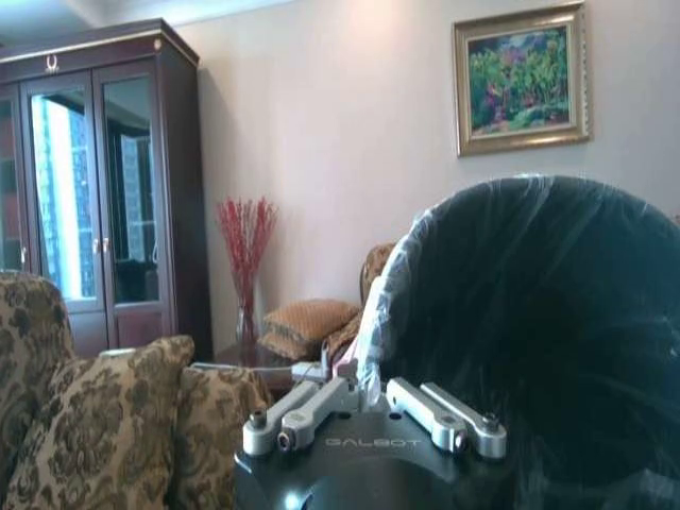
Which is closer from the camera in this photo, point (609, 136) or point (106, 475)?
point (106, 475)

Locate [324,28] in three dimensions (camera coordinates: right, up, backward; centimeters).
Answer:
(-14.3, 121.0, -241.5)

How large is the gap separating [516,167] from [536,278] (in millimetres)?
2290

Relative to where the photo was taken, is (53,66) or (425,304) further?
(53,66)

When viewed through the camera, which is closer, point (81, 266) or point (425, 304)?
point (425, 304)

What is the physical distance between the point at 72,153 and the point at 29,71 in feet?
1.536

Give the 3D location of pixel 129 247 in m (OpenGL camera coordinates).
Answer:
(-1.379, 0.055, -2.196)

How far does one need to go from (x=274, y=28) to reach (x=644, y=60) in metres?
2.403

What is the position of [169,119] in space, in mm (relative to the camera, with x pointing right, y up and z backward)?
(-1097, 652, -2152)

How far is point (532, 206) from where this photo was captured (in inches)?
8.07

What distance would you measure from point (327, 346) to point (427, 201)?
1.051 meters

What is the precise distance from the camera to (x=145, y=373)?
0.949 meters

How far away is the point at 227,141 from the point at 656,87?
280.3 cm

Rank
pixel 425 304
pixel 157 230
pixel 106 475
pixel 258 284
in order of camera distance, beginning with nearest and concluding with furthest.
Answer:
pixel 425 304, pixel 106 475, pixel 157 230, pixel 258 284

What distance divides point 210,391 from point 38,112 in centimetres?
226.8

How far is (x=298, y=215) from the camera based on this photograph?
7.990 feet

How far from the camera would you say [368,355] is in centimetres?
18.6

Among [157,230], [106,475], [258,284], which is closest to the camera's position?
[106,475]

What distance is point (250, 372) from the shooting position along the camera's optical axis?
1.103 metres

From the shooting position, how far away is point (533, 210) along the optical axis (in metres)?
0.205

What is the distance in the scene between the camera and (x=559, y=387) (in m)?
0.229

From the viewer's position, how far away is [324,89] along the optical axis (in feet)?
7.920

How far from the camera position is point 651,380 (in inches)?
7.90
